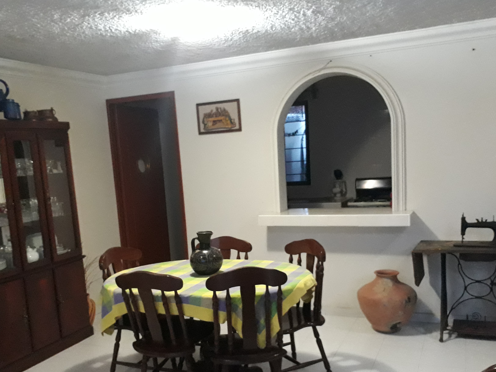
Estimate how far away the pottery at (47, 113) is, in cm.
427.4
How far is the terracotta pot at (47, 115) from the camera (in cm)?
427.4
